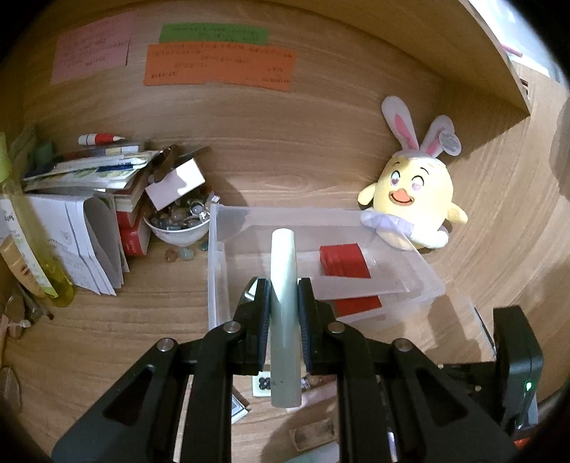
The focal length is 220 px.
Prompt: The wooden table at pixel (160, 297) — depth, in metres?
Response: 0.221m

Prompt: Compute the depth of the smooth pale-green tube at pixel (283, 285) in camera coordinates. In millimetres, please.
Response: 117mm

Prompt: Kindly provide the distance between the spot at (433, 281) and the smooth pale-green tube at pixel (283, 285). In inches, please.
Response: 8.5in

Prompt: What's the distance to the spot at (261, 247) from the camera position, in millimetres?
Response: 306mm

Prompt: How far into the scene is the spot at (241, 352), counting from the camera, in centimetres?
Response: 6.9cm

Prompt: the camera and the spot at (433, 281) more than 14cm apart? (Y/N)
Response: Y

